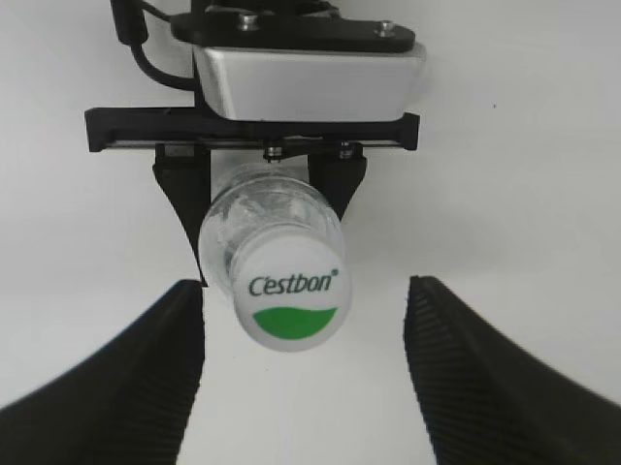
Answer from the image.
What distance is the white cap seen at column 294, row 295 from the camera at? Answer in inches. approximately 5.2 inches
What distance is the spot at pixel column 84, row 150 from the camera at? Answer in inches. approximately 11.7 inches
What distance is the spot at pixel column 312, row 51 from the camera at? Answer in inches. approximately 6.4 inches
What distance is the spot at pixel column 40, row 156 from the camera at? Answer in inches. approximately 11.5 inches
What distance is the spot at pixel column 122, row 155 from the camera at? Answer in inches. approximately 11.8 inches
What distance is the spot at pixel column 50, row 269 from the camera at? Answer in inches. approximately 11.8 inches
